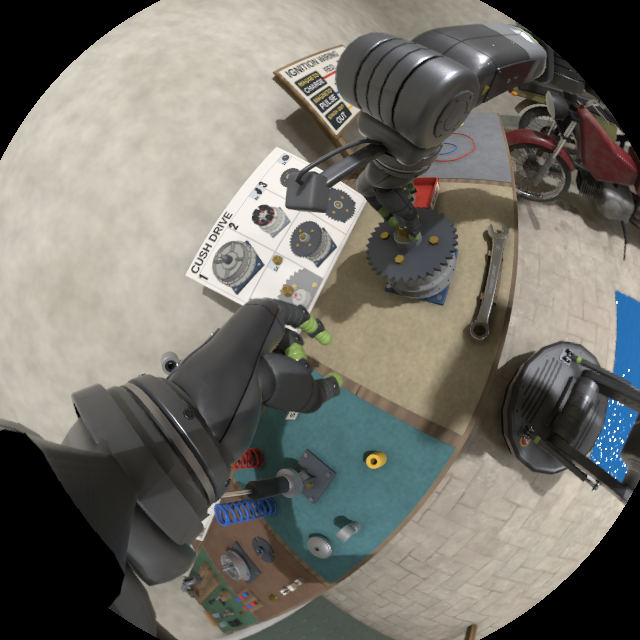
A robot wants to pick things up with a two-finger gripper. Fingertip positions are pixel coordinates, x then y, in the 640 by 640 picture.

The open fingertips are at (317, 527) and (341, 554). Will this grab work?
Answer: No

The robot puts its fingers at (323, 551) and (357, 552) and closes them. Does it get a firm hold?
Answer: No

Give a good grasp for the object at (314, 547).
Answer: [[310, 532], [334, 558]]

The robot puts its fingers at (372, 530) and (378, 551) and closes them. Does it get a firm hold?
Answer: No

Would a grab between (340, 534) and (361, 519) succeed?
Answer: Yes

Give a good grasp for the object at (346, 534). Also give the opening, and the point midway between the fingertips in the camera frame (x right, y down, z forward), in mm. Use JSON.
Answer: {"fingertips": [[343, 521], [360, 535]], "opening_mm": 43, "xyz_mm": [54, 351, 239]}

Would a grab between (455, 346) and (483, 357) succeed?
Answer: No

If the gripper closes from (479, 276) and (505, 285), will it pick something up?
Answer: Yes

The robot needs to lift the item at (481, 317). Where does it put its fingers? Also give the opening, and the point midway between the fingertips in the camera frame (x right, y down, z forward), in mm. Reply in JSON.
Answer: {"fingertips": [[482, 275], [503, 280]], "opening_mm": 40, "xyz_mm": [290, -70, 275]}

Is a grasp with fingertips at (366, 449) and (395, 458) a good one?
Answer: Yes

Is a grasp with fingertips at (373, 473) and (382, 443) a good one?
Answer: Yes

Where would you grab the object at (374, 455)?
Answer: [[372, 447], [385, 470]]

